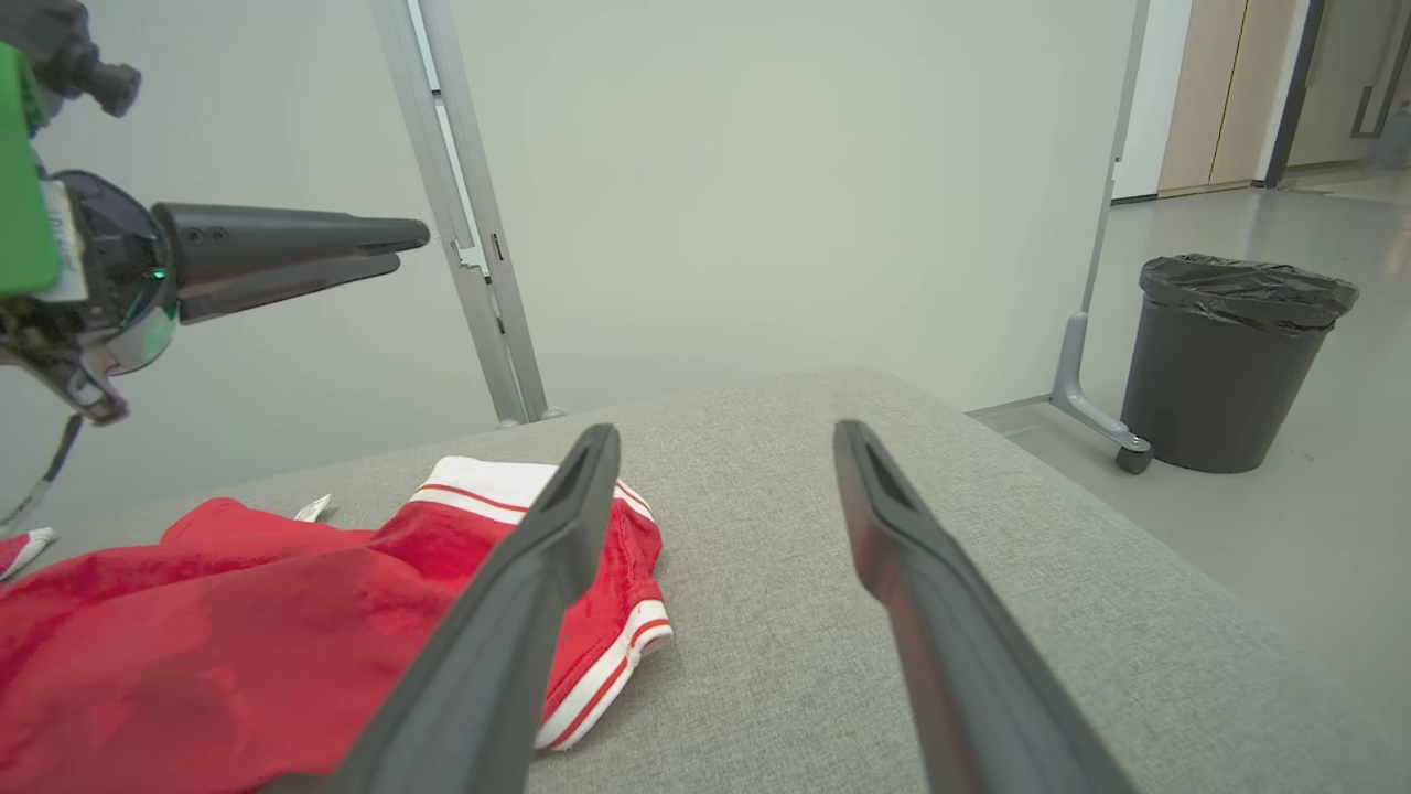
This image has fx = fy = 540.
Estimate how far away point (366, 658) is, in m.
0.231
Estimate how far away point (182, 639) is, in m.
0.233
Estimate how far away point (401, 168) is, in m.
0.654
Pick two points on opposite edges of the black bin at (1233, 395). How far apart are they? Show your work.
True span ≈ 35.3 cm
Endpoints: (1223, 472), (1252, 263)
Span in the image = √((1252 - 1223)² + (472 - 263)²) = 211 px
